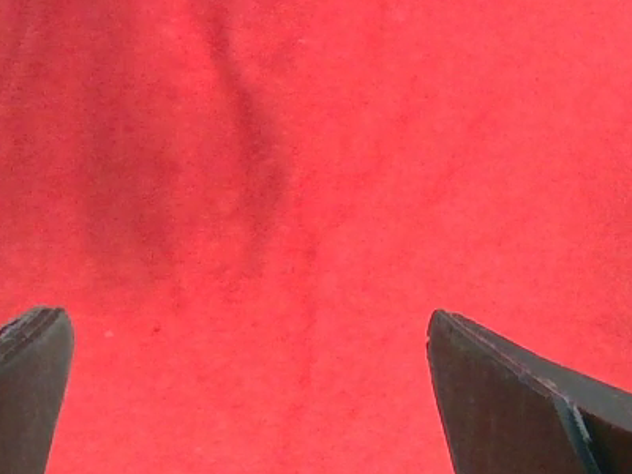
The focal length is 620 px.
> Now find how far the surface at <514, 79> is from the surface at <349, 98>. Round it.
3 inches
> Depth of the surface at <76, 270> from the viewer? Round it.
8 inches
> How far away does the surface at <338, 438> sit from the point where this was shot? Round it.
10 inches
> The surface at <349, 98> vs the surface at <57, 408>: is the first one farther from the camera?
yes
